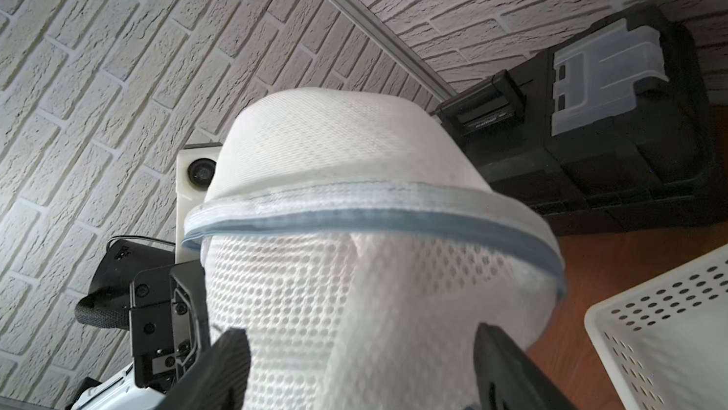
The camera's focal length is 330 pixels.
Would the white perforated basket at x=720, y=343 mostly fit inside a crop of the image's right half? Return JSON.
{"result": "yes"}
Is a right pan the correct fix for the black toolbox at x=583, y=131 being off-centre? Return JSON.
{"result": "yes"}
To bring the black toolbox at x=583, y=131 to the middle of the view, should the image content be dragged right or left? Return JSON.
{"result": "left"}
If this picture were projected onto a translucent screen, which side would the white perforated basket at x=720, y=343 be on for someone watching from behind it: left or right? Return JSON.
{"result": "left"}
